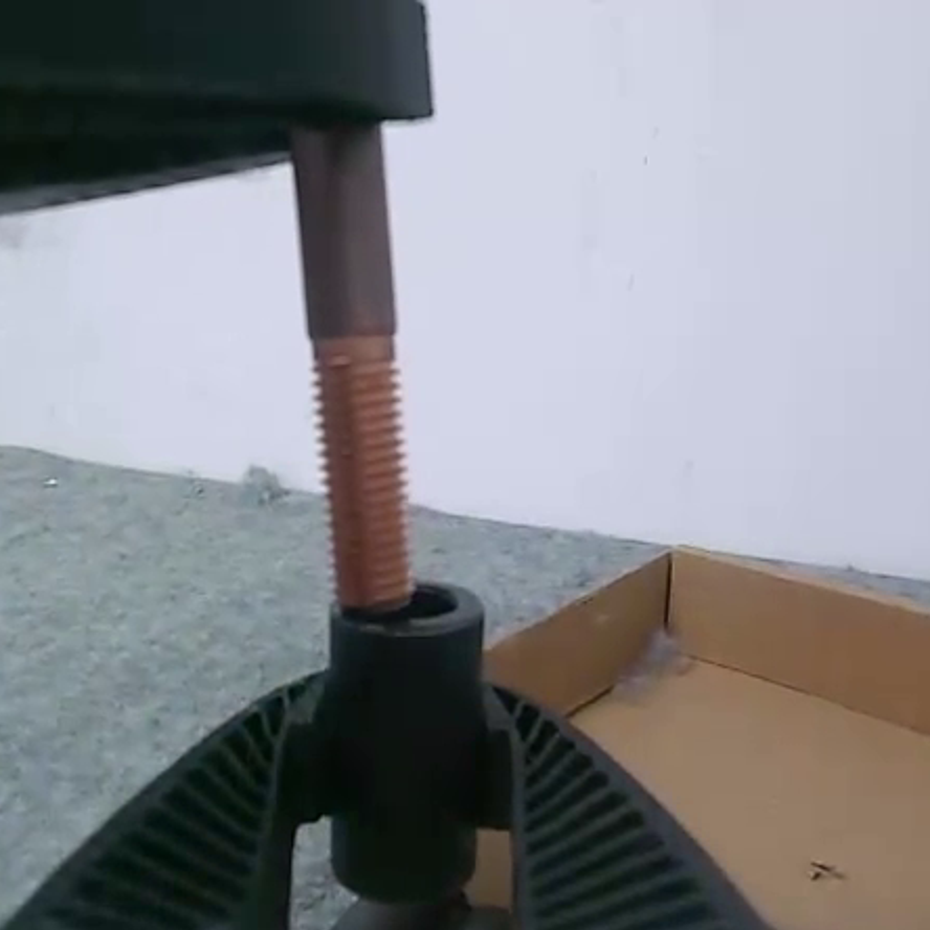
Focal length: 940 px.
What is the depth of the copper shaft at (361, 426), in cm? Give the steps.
Real span ~ 5.4 cm
Opposite edges: (335, 129), (377, 609)
Span in pixels = sqrt((377 - 335)**2 + (609 - 129)**2) = 482 px
Distance from the camera = focal length * real span / span in pixels = 940 * 5.4 / 482 = 10.5 cm
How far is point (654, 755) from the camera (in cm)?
31.5
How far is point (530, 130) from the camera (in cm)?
46.0
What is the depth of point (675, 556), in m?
0.361
